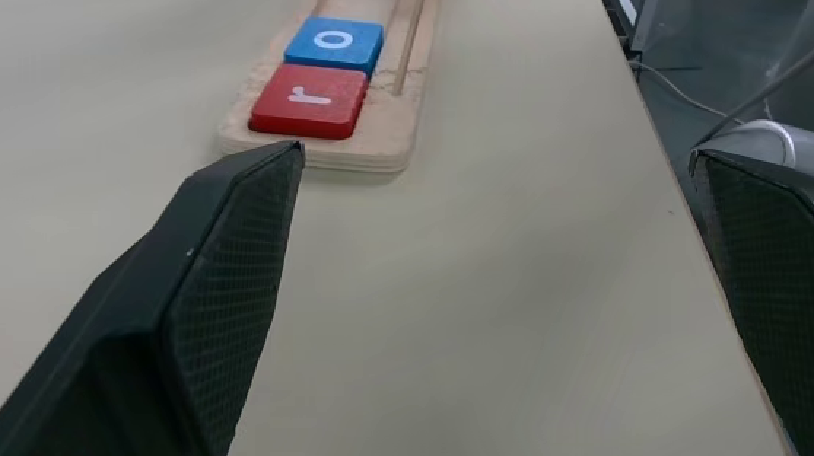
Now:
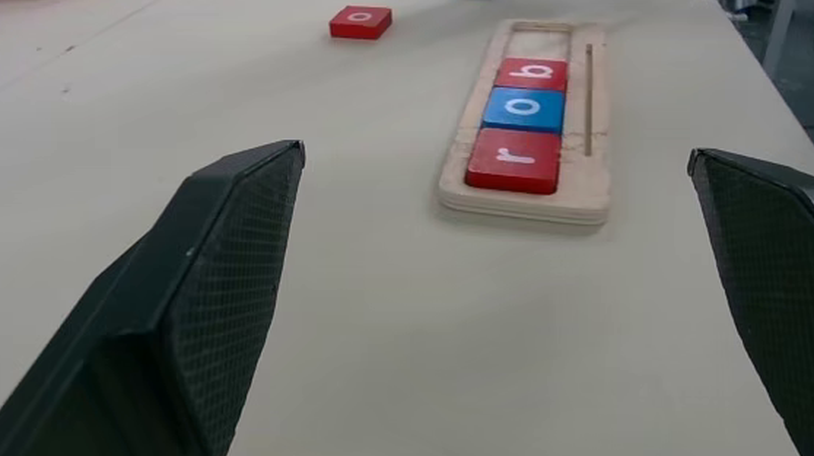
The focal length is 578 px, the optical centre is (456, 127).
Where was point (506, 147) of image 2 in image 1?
[303, 86]
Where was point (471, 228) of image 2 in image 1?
hidden
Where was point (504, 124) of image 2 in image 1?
[306, 59]
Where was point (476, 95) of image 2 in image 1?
[287, 27]
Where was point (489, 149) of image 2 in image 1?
[282, 88]
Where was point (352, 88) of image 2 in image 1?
[149, 16]
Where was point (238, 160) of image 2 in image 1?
on the gripper
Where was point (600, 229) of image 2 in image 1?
[397, 177]
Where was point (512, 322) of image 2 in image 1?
hidden
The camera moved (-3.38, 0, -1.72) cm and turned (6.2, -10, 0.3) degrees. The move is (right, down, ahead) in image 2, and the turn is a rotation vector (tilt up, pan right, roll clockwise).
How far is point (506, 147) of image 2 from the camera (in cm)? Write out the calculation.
Same point in image 1: (303, 86)
Lens distortion: small
With the camera's turn undone = (303, 86) rotated by (-6.2, 10, -0.3) degrees = (407, 150)
Disparity in x = 407 - 506 = -99 px
Pixels from centre = 407 - 456 = -49 px
Depth = (focal length · move right - pixels from centre · move ahead) / disparity = (578 · (-3.38) - (-49) · (-1.72)) / (-99) = (-1953.64 - 84.28) / (-99) = -2037.92 / (-99) = 20.6 cm
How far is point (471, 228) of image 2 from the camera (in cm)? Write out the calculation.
Same point in image 1: hidden, so can't triangulate
Depth by eye ≈ 18.5 cm
